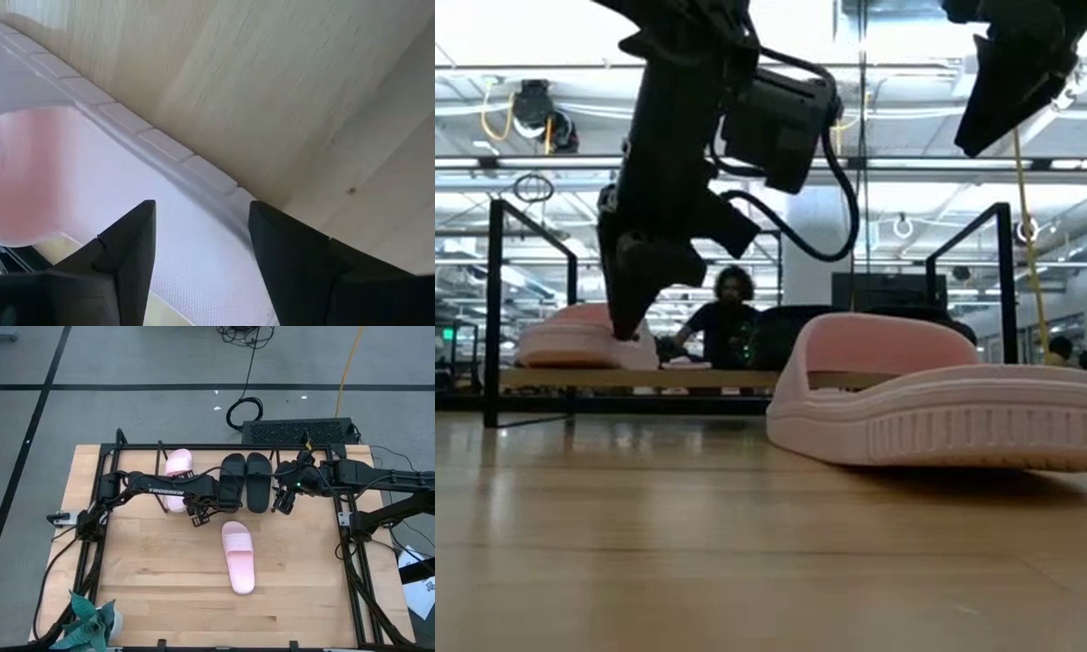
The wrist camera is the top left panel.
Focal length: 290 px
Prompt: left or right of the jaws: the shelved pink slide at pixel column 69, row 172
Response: left

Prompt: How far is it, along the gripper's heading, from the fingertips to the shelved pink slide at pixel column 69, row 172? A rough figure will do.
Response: 12 cm

